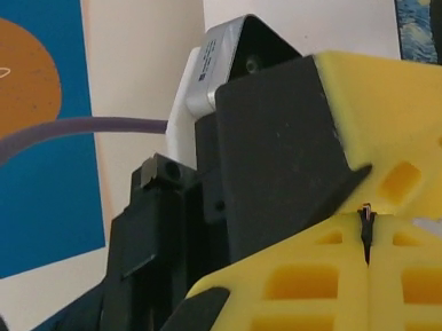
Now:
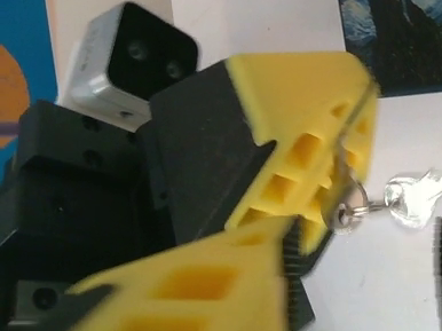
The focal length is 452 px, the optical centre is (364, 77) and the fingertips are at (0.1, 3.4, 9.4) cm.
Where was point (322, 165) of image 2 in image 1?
[417, 202]
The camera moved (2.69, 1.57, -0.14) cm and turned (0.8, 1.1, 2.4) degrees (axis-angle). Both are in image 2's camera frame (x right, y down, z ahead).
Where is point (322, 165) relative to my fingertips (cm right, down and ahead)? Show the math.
Same point in image 1: (417, 202)
Lens distortion: small
Without the rotation = (417, 202) rotated by (-0.8, -1.1, -2.4) degrees = (414, 206)
Parallax in x = 414 - 322 = 92 px
Pixels from centre = 414 - 364 = 50 px
Depth = (focal length * move right - pixels from centre * move ahead) / parallax = (452 * 2.69 - 50 * (-0.14)) / 92 = (1215.88 - (-7)) / 92 = 1222.88 / 92 = 13.3 cm
Right of the camera = (x - centre x) * depth / focal length = (322 - 364) * 13.3 / 452 = -1.2 cm
Down from the camera = (y - centre y) * depth / focal length = (165 - 77) * 13.3 / 452 = 2.6 cm
Offset = (right, down, depth) - fingertips = (-1.2, 2.6, 13.3) - (0.1, 3.4, 9.4) = (-1.3, -0.8, 3.9) cm
Between the fingers? no
